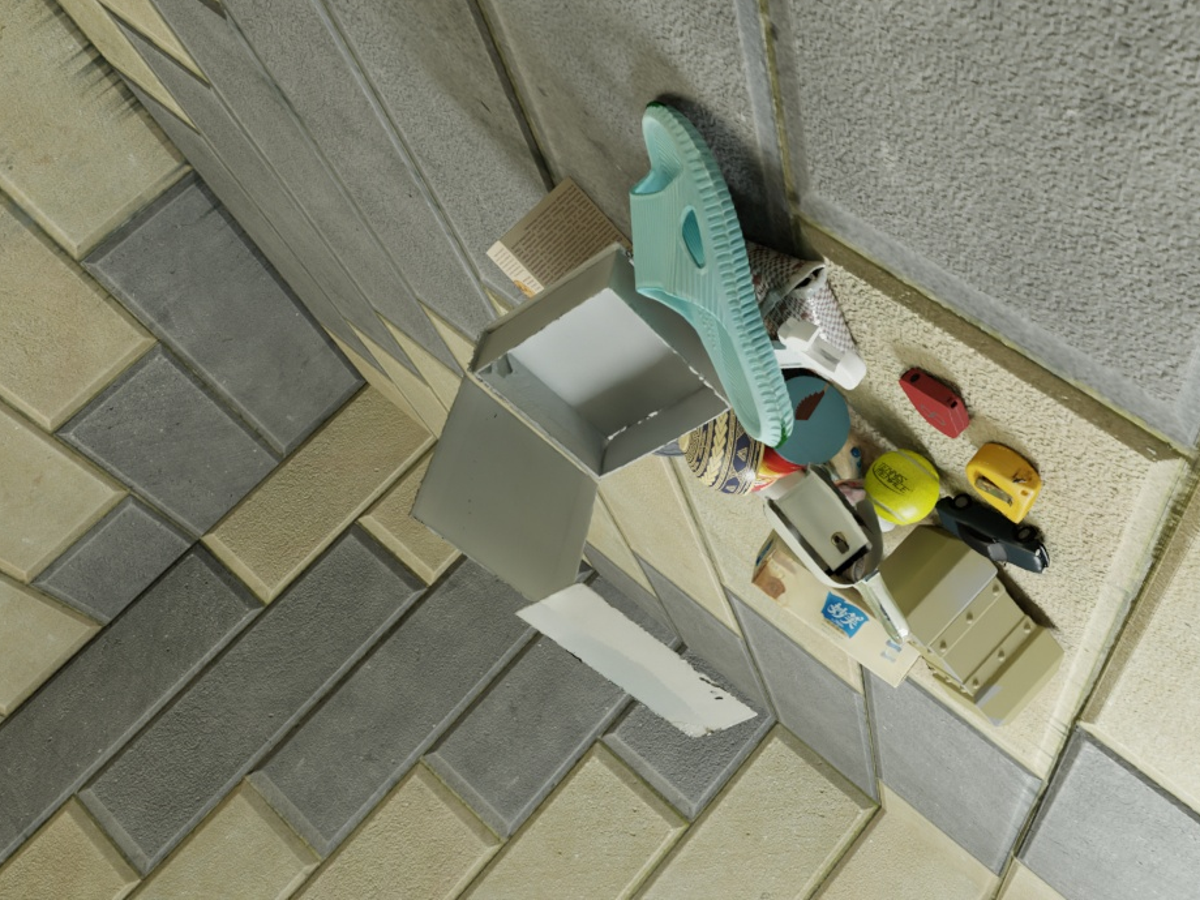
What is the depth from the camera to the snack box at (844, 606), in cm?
140.9
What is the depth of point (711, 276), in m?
0.865
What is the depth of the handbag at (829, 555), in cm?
106.3
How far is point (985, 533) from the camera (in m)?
1.024
